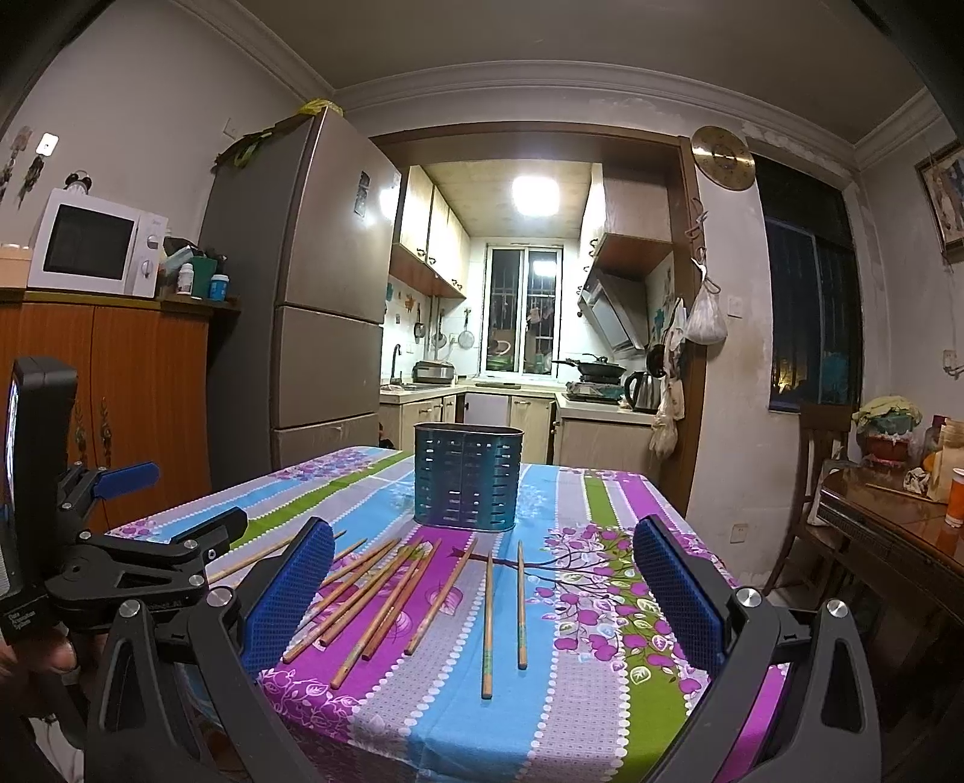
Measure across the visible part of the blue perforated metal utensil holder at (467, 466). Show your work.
True size ≈ 14.3 cm
Edge pixels: (415, 473), (517, 481)
Apparent size = √((517 − 415)² + (481 − 473)²) = 102 px
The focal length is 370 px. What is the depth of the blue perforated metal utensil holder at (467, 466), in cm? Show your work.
Distance = focal length × true size ÷ apparent size = 370 × 14.3 ÷ 102 = 51.9 cm
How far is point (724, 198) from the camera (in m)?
1.208
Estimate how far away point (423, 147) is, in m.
1.532
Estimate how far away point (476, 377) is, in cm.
371.4
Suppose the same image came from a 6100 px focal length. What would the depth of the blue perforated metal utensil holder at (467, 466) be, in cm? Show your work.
Distance = focal length × true size ÷ apparent size = 6100 × 14.3 ÷ 102 = 855.2 cm
